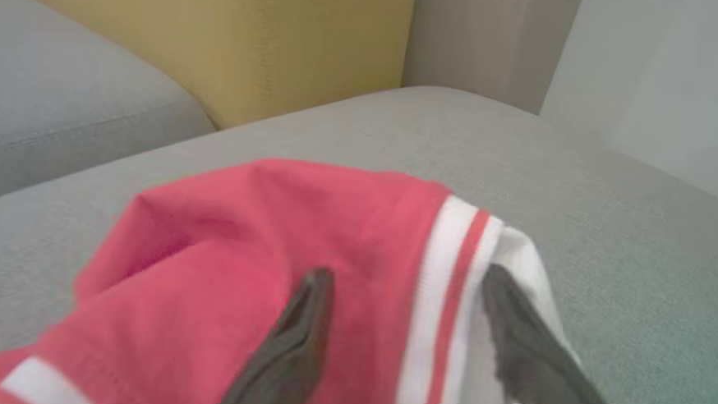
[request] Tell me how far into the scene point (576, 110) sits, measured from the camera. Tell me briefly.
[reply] About 67.9 centimetres from the camera.
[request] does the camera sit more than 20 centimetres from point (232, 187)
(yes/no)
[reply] No.
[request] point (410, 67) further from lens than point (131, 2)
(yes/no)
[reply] Yes.
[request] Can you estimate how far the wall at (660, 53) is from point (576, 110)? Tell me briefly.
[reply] Best guess: 14.6 centimetres.
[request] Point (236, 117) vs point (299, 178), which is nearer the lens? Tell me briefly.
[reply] Point (299, 178), by the look of it.
